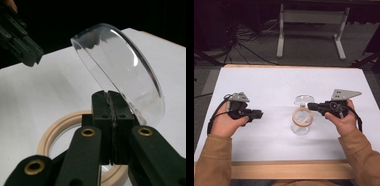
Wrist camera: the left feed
distance the point at (x=63, y=73) to the point at (x=125, y=104) (mm): 331
camera depth of the point at (x=63, y=73) (mm): 406
which nearer the point at (x=70, y=87) or the point at (x=125, y=104): point at (x=125, y=104)
the point at (x=124, y=121) z-depth (mm): 77
the point at (x=60, y=148) z distance from camera (mm): 249
closer to camera (the point at (x=52, y=132) vs the point at (x=151, y=64)): point at (x=52, y=132)
